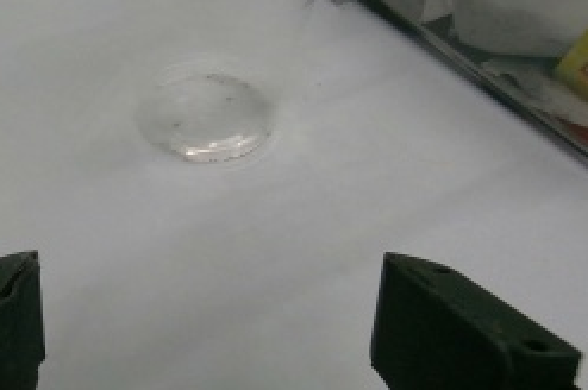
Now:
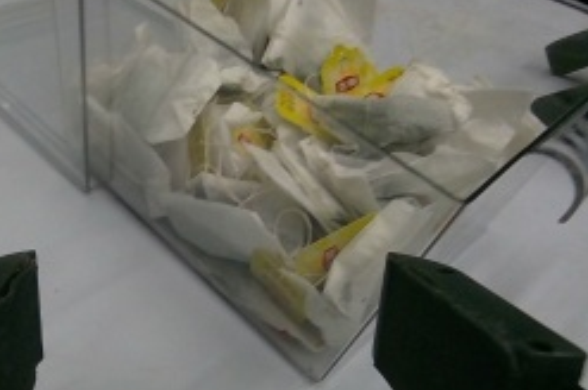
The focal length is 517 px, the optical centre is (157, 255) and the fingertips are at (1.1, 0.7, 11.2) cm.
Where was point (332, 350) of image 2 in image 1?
out of view
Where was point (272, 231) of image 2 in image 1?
out of view
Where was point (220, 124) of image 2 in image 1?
out of view
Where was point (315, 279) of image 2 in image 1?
out of view
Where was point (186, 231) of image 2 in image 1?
[476, 28]
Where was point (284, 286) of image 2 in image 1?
out of view
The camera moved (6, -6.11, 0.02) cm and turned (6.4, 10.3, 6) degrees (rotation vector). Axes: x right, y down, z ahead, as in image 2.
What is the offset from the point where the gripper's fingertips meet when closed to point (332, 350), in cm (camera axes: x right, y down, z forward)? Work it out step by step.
In image 1: out of view, so can't triangulate
Depth ≈ 17.9 cm
Right of the camera = (x - centre x) · depth / focal length = (332 - 157) · 17.9 / 517 = 6.1 cm
Down from the camera = (y - centre y) · depth / focal length = (350 - 255) · 17.9 / 517 = 3.3 cm
Offset = (right, down, depth) - fingertips = (6.1, 3.3, 17.9) - (1.1, 0.7, 11.2) = (5.0, 2.6, 6.7) cm
Would the fingertips close on that exact spot? no
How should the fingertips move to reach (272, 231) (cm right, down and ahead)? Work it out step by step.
In image 1: out of view, so can't triangulate
Depth ≈ 17.9 cm
Right of the camera = (x - centre x) · depth / focal length = (272 - 157) · 17.9 / 517 = 4.0 cm
Down from the camera = (y - centre y) · depth / focal length = (231 - 255) · 17.9 / 517 = -0.8 cm
Offset = (right, down, depth) - fingertips = (4.0, -0.8, 17.9) - (1.1, 0.7, 11.2) = (2.9, -1.5, 6.7) cm
Would the fingertips close on that exact spot? no
